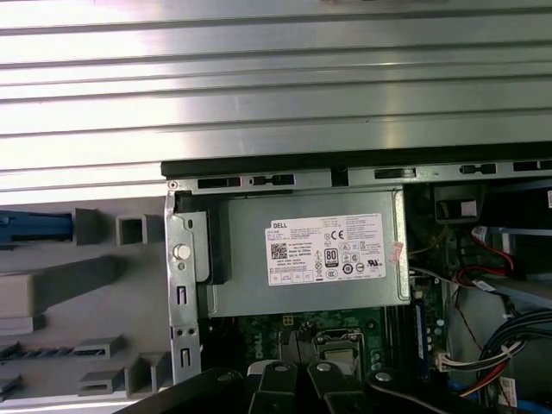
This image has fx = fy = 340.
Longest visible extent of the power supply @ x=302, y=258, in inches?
4.5 inches
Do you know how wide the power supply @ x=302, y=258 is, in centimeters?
7.6 centimeters
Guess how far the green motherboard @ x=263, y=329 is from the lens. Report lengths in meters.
0.360 meters
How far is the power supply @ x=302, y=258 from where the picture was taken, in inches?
8.8 inches
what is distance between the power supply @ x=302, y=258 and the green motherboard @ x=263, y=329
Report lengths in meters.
0.168 meters
